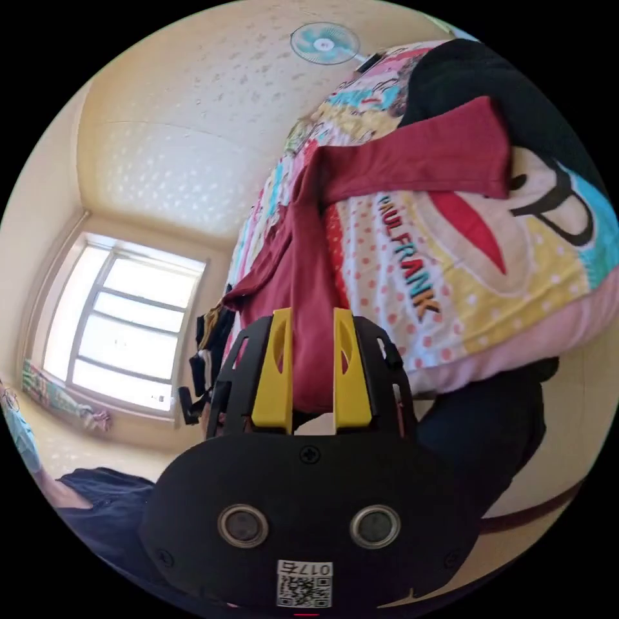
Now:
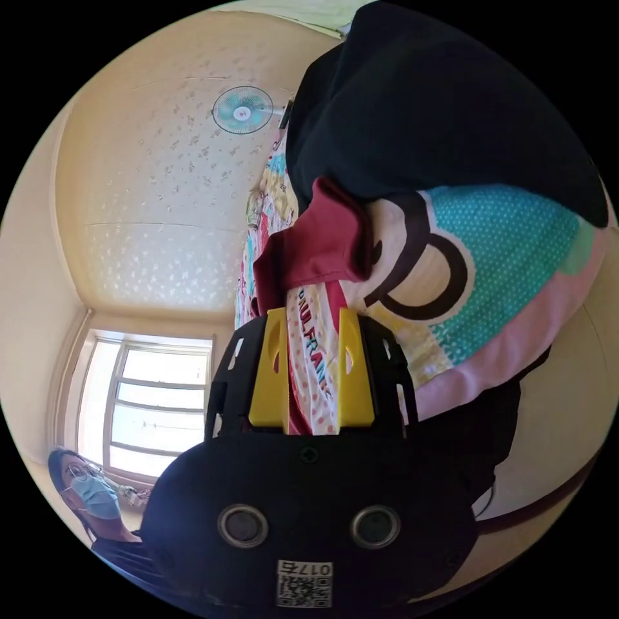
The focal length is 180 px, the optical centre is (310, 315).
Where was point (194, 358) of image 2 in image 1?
[181, 278]
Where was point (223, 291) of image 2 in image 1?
[231, 215]
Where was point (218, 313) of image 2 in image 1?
[220, 237]
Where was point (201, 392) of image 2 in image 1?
[180, 315]
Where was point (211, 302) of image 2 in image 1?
[215, 224]
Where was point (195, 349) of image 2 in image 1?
[185, 269]
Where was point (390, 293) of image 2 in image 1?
[535, 217]
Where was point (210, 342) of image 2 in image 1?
[203, 265]
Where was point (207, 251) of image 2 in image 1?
[229, 168]
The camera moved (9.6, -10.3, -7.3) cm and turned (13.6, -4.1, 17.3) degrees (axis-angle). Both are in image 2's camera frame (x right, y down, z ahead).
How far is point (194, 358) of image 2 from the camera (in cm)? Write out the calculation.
In image 1: (181, 278)
Lens distortion: too large to triangulate
Depth by eye ≈ 232.3 cm
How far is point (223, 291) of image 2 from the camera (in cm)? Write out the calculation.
In image 1: (231, 215)
Lens distortion: too large to triangulate
Depth by eye ≈ 219.9 cm
